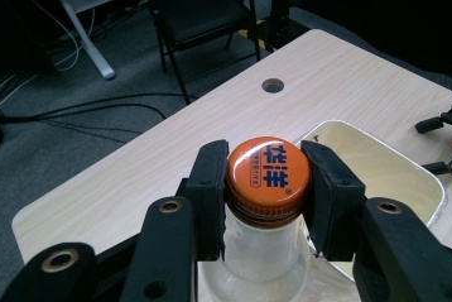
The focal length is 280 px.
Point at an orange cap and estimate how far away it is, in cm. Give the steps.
Pixel: (268, 172)
Endpoints: (266, 228), (270, 137)
Size in pixels = sqrt((270 - 266)^2 + (228 - 137)^2) = 91 px
Physical size ≈ 3.1 cm
Distance = focal length * physical size / size in pixels = 280 * 3.1 / 91 = 9.5 cm
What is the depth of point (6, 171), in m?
1.330
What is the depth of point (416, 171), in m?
0.310
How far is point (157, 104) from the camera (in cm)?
152.8
